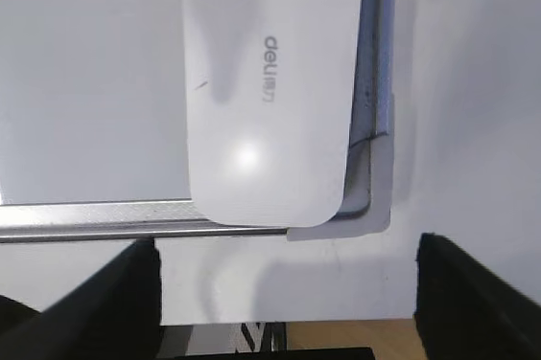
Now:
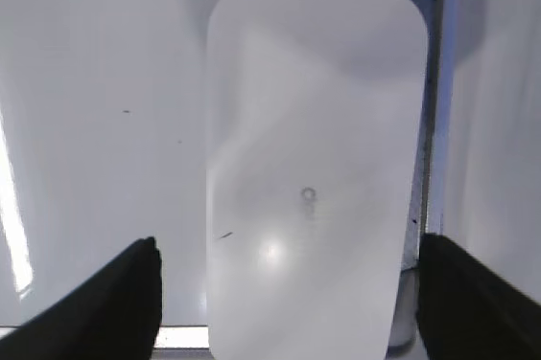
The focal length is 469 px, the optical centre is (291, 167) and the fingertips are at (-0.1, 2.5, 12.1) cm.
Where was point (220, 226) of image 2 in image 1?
[197, 75]
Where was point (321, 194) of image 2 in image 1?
[281, 44]
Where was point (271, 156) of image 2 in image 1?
[237, 8]
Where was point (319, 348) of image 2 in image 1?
[285, 195]
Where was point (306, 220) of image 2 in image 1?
[269, 69]
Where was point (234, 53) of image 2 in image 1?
out of view
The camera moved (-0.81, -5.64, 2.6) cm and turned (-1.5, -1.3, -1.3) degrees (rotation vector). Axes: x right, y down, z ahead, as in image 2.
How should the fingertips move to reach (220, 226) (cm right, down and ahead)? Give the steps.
Same point in image 1: (197, 75)
Lens distortion: small
Corrected for the turn = (197, 75) rotated by (1.5, 1.3, 1.3) degrees = (210, 61)
Shift in y = 61 - 226 = -165 px
Pixels from centre = 61 - 167 = -106 px
Depth = (focal length × move down - pixels from centre × move ahead) / shift = (469 × (-5.64) - (-106) × 2.6) / (-165) = (-2645.16 - (-275.6)) / (-165) = -2369.56 / (-165) = 14.4 cm
Right of the camera = (x - centre x) × depth / focal length = (220 - 291) × 14.4 / 469 = -2.2 cm
Down from the camera = (y - centre y) × depth / focal length = (226 - 167) × 14.4 / 469 = 1.8 cm
From the fingertips = (right, down, depth) - fingertips = (-2.2, 1.8, 14.4) - (-0.1, 2.5, 12.1) = (-2.1, -0.7, 2.3) cm
Between the fingers? no
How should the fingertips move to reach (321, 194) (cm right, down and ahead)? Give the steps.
Same point in image 1: (281, 44)
Lens distortion: small
Corrected for the turn = (281, 44) rotated by (1.5, 1.3, 1.3) degrees = (295, 31)
Shift in y = 31 - 194 = -163 px
Pixels from centre = 31 - 167 = -136 px
Depth = (focal length × move down - pixels from centre × move ahead) / shift = (469 × (-5.64) - (-136) × 2.6) / (-163) = (-2645.16 - (-353.6)) / (-163) = -2291.56 / (-163) = 14.1 cm
Right of the camera = (x - centre x) × depth / focal length = (321 - 291) × 14.1 / 469 = 0.9 cm
Down from the camera = (y - centre y) × depth / focal length = (194 - 167) × 14.1 / 469 = 0.8 cm
From the fingertips = (right, down, depth) - fingertips = (0.9, 0.8, 14.1) - (-0.1, 2.5, 12.1) = (1.0, -1.7, 2.0) cm
Between the fingers? no
